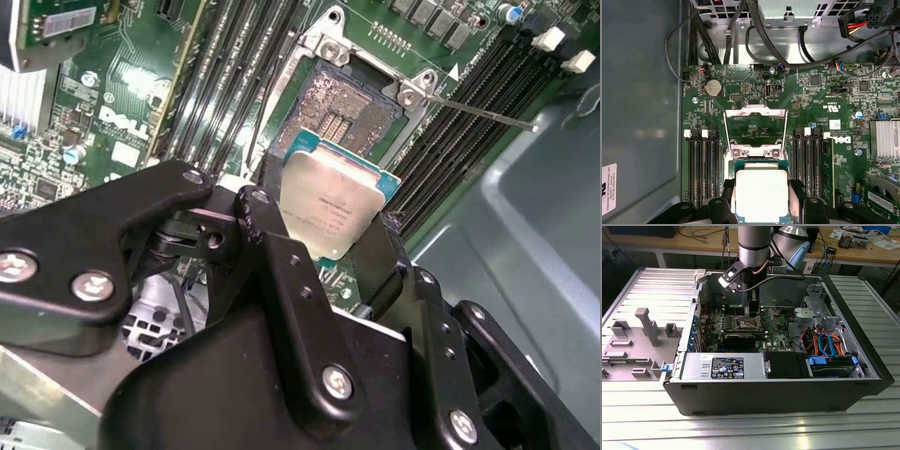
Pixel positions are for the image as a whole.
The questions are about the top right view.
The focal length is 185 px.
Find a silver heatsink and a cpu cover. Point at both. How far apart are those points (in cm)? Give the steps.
Silver heatsink: pixel (884, 137), depth ≈ 20.7 cm
Cpu cover: pixel (755, 126), depth ≈ 22.3 cm
Difference across the image ≈ 14.7 cm
Depth difference = 22.3 − 20.7 = 1.6 cm
Total distance = √(difference across the image² + depth difference²) = √(14.7² + 1.6²) = 14.8 cm
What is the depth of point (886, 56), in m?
0.21
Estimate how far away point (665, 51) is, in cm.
18.9
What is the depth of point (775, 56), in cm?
18.5
